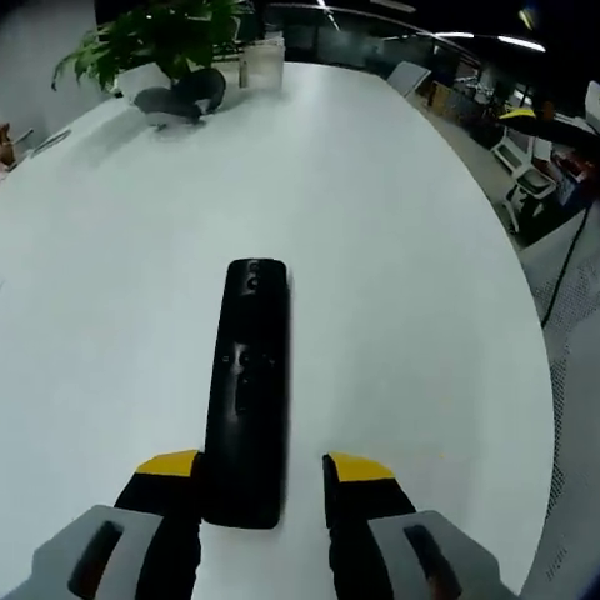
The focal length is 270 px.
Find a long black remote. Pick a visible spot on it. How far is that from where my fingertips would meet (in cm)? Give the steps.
Where the fingertips would meet: at (261, 422), depth ~ 12.4 cm
Long black remote: at (241, 468), depth ~ 10.5 cm
Forward = object depth - fingertip depth = 10.5 - 12.4 = -1.9 cm
Right of the fingertips ~ -0.9 cm
Down from the fingertips ~ 1.5 cm
Straight-line distance = sqrt(forward**2 + right**2 + down**2) = sqrt((-1.9)**2 + (-0.9)**2 + 1.5**2) = 2.6 cm
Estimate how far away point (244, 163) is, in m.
0.254
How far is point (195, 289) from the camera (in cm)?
17.7
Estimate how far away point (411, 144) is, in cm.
30.4
